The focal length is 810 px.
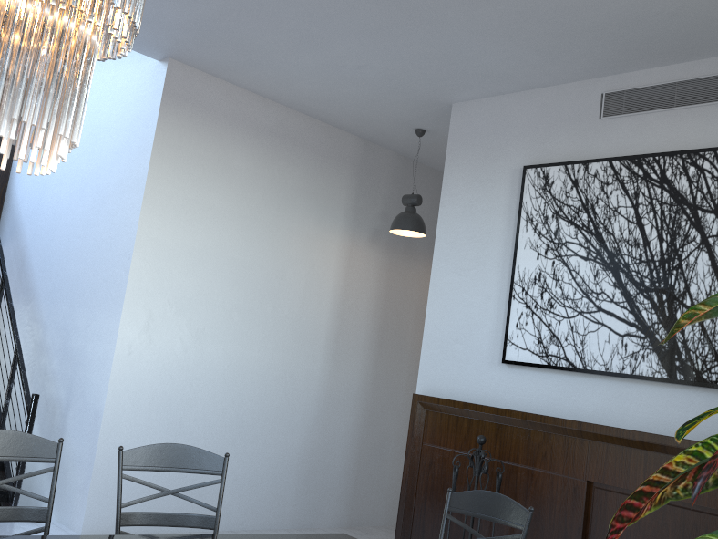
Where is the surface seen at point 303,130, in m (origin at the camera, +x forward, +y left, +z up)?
(6.57, 0.45, 1.14)

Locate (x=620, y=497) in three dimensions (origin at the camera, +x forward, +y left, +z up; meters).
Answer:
(4.50, -1.41, -1.23)

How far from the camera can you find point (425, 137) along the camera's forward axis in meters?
6.77

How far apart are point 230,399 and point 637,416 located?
295 centimetres

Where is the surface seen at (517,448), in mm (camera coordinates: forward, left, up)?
(4944, -944, -1068)

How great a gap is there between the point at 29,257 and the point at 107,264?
141 cm

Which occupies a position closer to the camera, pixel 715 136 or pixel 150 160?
pixel 715 136

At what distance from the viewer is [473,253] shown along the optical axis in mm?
5481

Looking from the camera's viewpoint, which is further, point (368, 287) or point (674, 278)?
point (368, 287)

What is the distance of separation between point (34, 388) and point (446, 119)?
3.80 meters

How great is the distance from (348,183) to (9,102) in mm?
5208

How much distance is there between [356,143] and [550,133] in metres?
2.19

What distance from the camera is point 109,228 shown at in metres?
5.80

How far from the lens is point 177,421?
5.76 m

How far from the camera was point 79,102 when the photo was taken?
6.37ft

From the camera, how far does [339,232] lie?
687 cm

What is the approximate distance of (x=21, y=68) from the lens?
1.82 metres

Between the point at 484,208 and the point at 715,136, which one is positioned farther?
the point at 484,208

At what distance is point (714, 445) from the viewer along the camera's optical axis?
9.68 ft

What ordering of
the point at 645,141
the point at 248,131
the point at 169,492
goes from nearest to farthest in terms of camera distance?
the point at 169,492 → the point at 645,141 → the point at 248,131

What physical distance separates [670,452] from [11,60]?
3.69 metres

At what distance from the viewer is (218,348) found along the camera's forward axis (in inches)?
236

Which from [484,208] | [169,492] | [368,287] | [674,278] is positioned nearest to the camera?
[169,492]
